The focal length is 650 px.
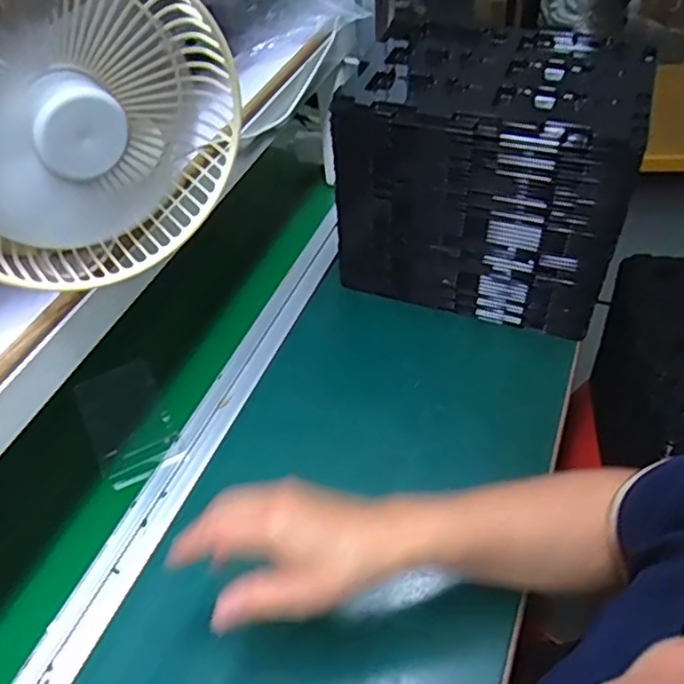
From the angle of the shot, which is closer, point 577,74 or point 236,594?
point 236,594

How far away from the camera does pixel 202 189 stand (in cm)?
46.2

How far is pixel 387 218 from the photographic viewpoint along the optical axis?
666 millimetres

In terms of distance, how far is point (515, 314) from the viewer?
2.286ft

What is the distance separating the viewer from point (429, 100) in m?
0.647

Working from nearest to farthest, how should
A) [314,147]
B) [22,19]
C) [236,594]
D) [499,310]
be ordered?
[22,19]
[236,594]
[499,310]
[314,147]

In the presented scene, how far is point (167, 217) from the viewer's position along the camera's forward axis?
1.536 feet

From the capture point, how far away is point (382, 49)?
73.6 centimetres

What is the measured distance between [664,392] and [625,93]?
1.013 ft

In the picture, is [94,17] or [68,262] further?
[68,262]

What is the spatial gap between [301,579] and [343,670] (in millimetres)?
128

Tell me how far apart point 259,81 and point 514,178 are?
280mm

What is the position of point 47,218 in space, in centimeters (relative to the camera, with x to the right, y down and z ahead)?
(-18.0, -7.6, 40.0)

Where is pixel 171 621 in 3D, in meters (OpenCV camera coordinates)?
(-0.130, 0.212, 0.496)

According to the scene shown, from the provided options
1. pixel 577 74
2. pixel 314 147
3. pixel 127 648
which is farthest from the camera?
pixel 314 147

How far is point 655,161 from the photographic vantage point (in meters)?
1.726

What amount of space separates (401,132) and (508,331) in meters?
0.247

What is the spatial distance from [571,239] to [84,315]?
1.398ft

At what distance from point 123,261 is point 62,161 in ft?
0.295

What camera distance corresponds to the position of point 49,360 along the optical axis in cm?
44.6

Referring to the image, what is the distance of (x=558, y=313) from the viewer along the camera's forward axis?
0.673 m

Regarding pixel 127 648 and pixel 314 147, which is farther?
pixel 314 147

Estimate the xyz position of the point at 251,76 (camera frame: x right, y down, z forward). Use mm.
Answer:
(-92, -270, 666)
